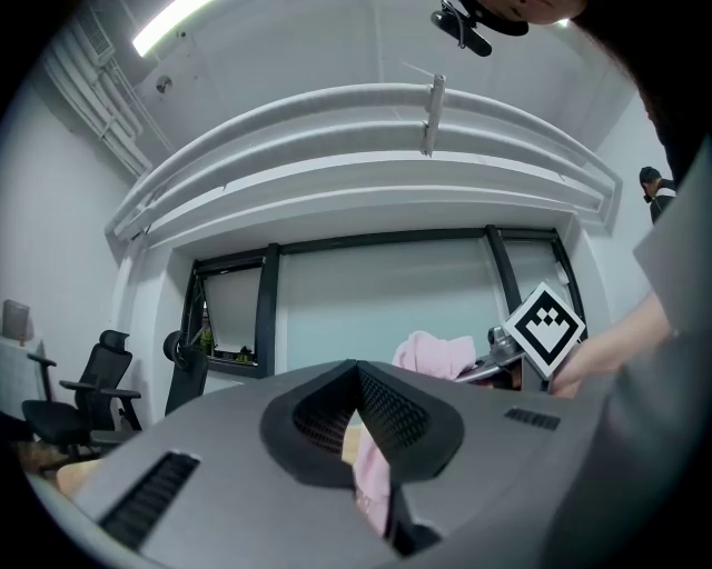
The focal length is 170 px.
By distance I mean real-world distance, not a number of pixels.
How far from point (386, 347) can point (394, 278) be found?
454 mm

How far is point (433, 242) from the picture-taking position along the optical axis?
3.835ft

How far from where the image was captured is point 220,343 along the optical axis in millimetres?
1308

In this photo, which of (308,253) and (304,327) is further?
(308,253)

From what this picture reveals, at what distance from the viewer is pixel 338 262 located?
1187 millimetres

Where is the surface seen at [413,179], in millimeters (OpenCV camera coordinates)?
(365, -647, 947)

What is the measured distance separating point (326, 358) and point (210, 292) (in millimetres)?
1292

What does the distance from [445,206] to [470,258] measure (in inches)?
18.40

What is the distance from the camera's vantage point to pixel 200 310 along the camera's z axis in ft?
4.11

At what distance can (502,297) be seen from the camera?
97.3 cm

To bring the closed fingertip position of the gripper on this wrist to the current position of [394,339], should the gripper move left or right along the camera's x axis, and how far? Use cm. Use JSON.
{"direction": "right", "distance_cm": 23.0}

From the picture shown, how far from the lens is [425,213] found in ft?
3.21

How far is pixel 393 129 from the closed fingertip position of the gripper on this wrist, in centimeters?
97.7

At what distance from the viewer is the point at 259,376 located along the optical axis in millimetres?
884

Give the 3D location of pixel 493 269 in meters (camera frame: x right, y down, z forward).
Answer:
(1.030, -0.081, 1.052)

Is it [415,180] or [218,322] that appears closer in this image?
[415,180]

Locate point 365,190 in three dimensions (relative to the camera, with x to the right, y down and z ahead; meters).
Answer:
(0.056, -0.547, 0.944)

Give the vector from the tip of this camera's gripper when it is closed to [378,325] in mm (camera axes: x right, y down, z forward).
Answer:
(135, 232, 924)

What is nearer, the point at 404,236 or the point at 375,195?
the point at 375,195

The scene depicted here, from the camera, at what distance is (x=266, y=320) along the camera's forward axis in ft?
3.25

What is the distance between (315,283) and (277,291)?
0.28m

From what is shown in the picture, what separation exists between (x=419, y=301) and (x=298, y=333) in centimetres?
83.2

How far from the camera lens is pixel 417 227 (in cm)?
111.2

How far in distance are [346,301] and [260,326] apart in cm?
58.8

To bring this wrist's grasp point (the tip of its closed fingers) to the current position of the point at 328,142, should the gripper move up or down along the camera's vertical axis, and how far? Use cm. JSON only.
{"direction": "up", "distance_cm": 74.7}
